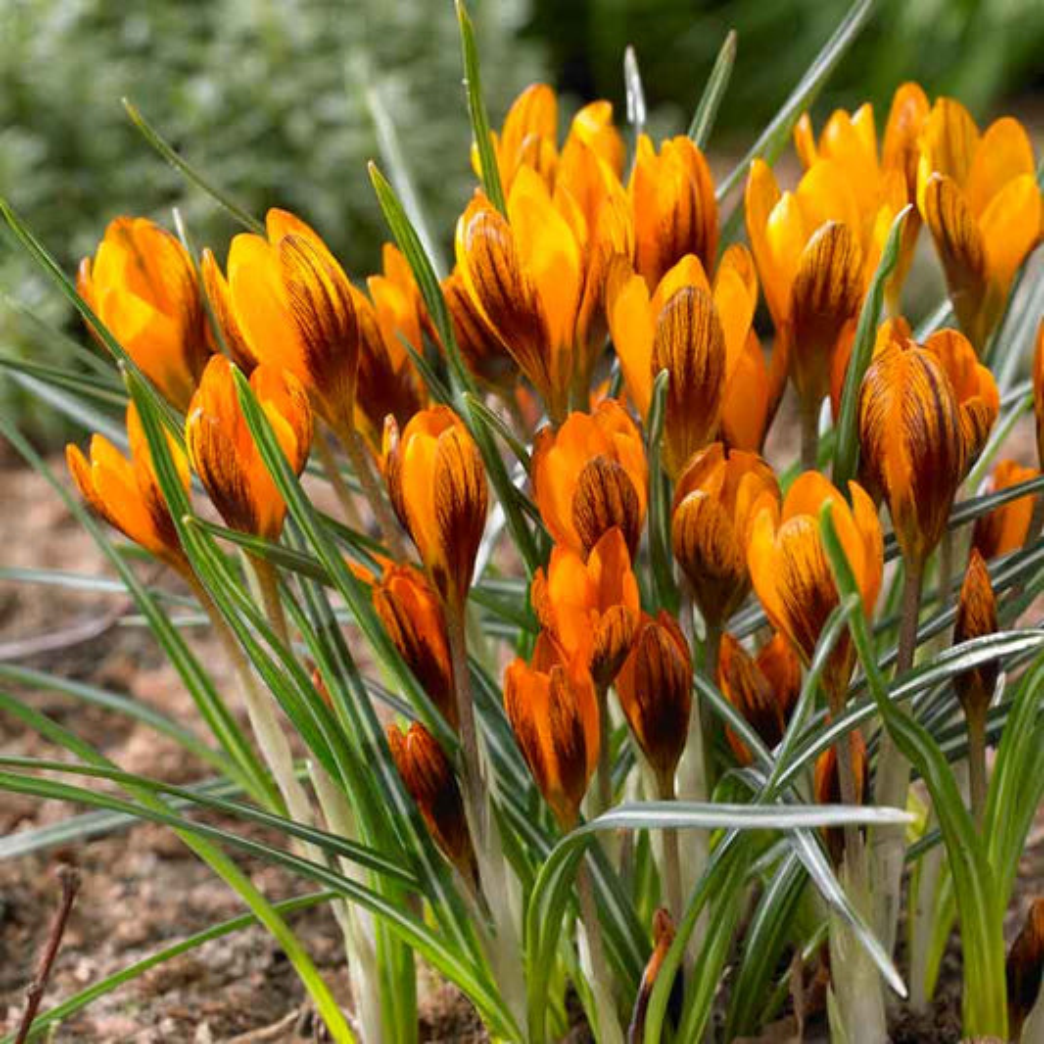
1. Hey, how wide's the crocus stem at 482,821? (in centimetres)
0.3 cm
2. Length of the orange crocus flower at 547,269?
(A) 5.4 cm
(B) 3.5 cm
B
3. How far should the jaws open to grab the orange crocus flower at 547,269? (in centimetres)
1.9 cm
